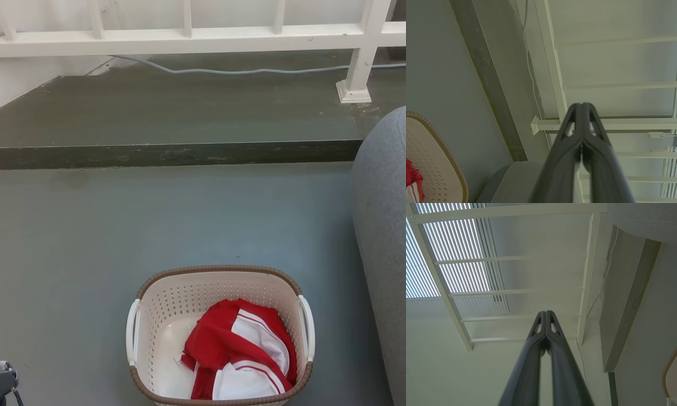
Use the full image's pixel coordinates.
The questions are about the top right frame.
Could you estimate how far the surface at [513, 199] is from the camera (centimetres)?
62.6
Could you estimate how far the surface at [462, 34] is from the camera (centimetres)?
71.0
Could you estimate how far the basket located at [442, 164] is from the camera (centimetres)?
48.3
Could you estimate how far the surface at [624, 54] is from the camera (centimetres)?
95.2
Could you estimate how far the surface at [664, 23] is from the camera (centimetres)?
82.3
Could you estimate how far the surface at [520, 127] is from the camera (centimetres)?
91.7
